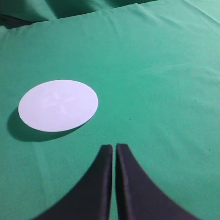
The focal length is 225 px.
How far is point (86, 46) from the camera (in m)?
0.500
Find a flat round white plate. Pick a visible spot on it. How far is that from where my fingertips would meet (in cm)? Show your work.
Where the fingertips would meet: at (115, 161), depth: about 12.0 cm
Flat round white plate: at (58, 104), depth: about 34.3 cm
Ahead = object depth - fingertip depth = 34.3 - 12.0 = 22.3 cm
Right of the fingertips: about -8.2 cm
Down from the fingertips: about -2.8 cm
Total distance = sqrt(ahead^2 + right^2 + down^2) = sqrt(22.3^2 + (-8.2)^2 + (-2.8)^2) = 23.9 cm
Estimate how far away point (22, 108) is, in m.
0.336
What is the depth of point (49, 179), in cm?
25.5
